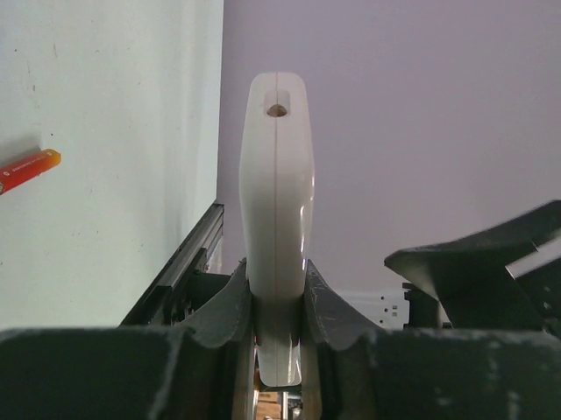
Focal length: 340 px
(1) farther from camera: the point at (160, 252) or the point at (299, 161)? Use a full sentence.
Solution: Of the point at (160, 252) and the point at (299, 161), the more distant from the viewpoint is the point at (160, 252).
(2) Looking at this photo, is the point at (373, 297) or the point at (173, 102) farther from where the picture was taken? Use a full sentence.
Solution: Between the point at (173, 102) and the point at (373, 297), the one that lies farther from the camera is the point at (373, 297).
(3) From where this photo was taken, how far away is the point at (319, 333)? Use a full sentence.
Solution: The point at (319, 333) sits 2.9 inches from the camera.
